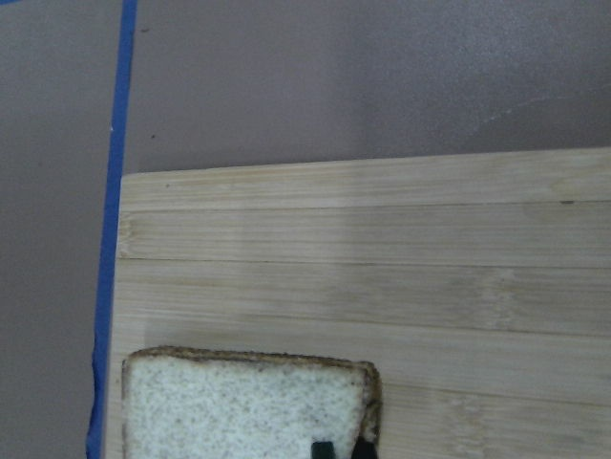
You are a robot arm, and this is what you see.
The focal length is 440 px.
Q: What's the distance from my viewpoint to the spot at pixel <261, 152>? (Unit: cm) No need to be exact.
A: Roughly 22 cm
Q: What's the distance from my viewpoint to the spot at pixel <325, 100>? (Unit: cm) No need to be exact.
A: Roughly 21 cm
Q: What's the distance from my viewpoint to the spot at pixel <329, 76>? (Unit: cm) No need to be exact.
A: Roughly 21 cm
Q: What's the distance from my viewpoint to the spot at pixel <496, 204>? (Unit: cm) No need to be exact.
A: Roughly 17 cm
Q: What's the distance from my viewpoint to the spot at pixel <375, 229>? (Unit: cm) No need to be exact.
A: Roughly 18 cm
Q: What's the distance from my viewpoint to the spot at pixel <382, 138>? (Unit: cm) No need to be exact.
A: Roughly 20 cm
